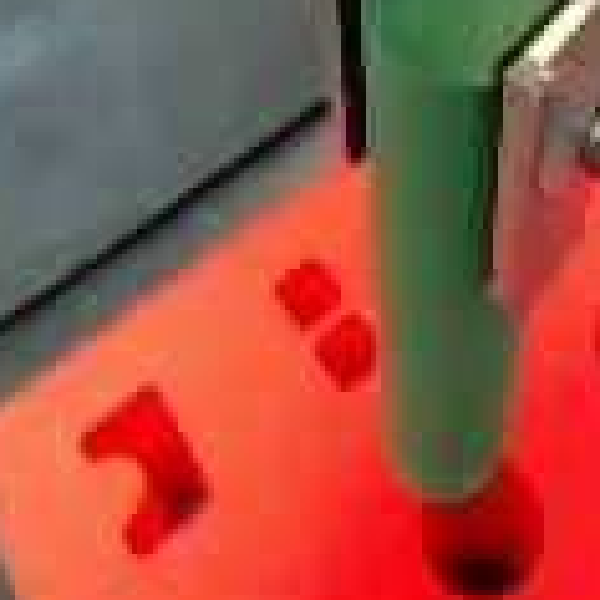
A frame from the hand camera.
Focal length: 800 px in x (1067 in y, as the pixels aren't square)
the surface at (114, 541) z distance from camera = 0.232 meters
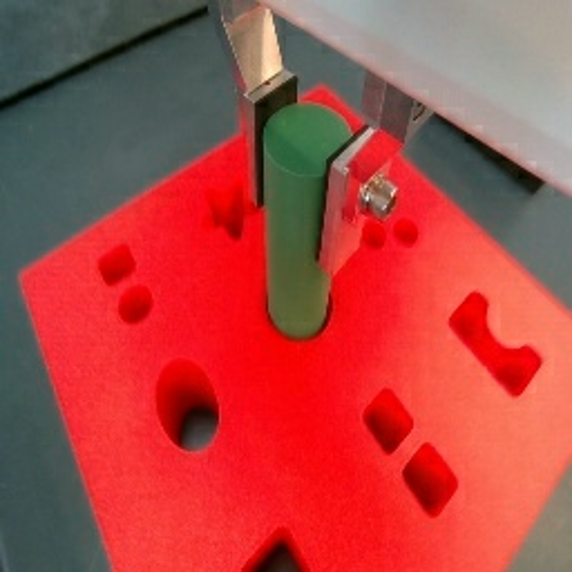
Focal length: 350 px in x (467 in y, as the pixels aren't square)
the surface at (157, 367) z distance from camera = 0.171 meters
